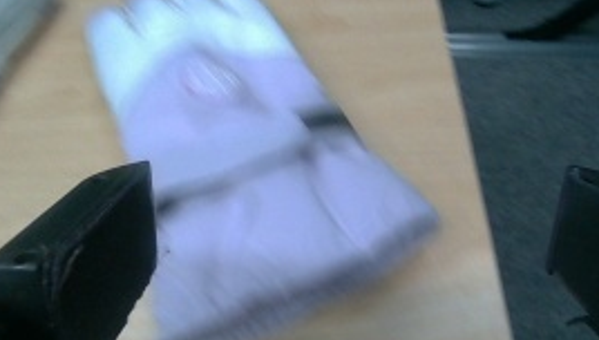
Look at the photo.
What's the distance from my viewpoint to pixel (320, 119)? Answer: The camera is 216 mm from pixel (320, 119).
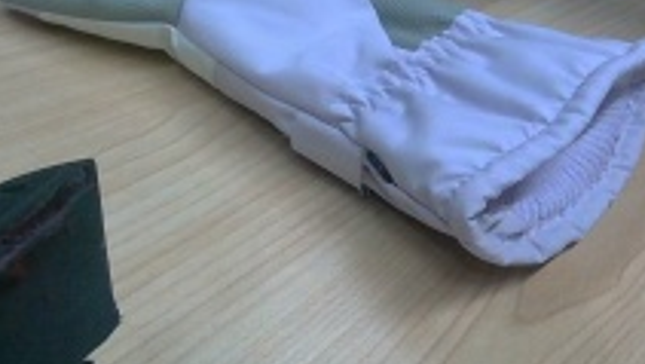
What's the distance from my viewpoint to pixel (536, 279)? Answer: The camera is 175 mm from pixel (536, 279).
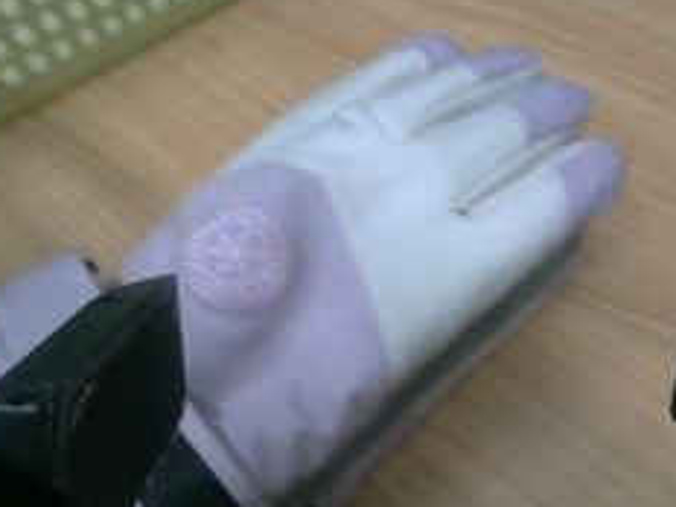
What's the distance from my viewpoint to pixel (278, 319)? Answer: The camera is 164 mm from pixel (278, 319).
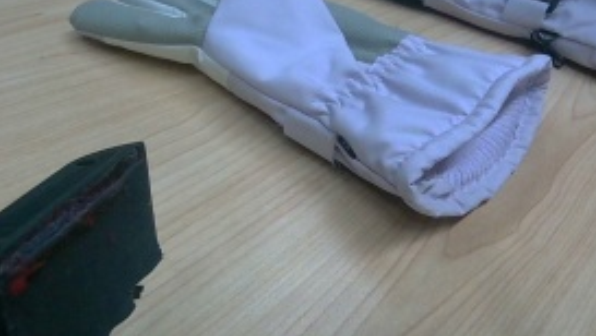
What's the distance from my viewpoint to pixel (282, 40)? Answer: The camera is 214 mm from pixel (282, 40).
